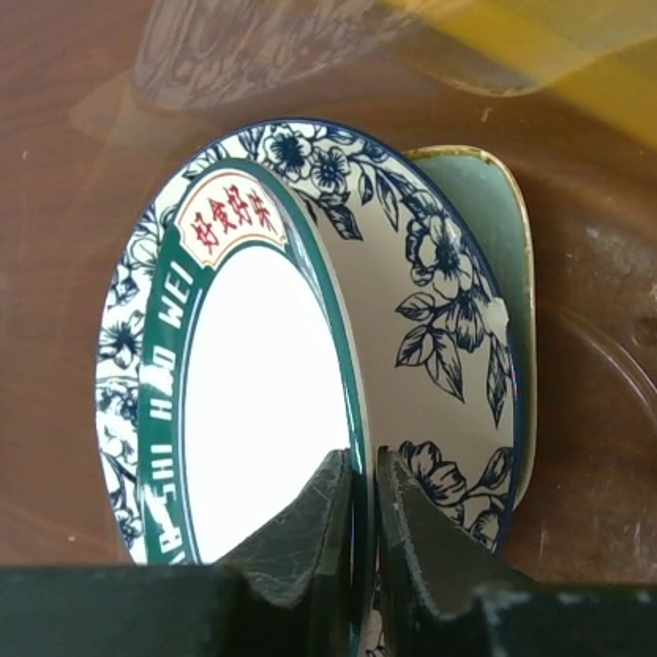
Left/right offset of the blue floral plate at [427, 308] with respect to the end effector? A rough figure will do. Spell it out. Two centimetres to the right
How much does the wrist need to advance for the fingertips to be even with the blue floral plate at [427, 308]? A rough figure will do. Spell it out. Seven centimetres
